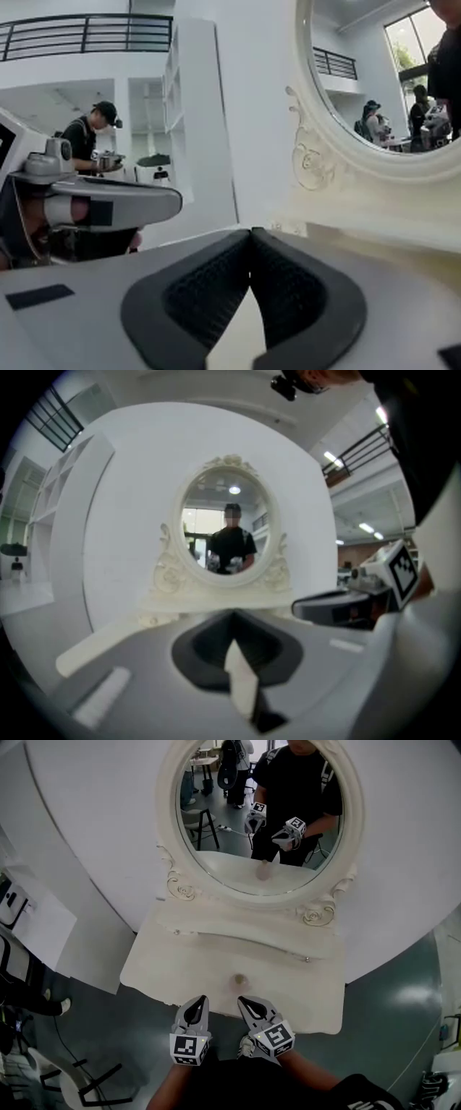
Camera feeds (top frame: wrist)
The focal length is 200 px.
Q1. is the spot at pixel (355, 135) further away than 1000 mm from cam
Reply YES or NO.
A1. NO

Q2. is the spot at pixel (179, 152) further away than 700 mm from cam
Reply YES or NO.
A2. YES

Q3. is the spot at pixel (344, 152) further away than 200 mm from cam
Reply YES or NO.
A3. YES

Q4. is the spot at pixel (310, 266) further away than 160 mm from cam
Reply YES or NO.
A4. NO

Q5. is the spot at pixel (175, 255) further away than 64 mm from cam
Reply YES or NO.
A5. YES

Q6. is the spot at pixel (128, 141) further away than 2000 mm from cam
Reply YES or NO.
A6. YES

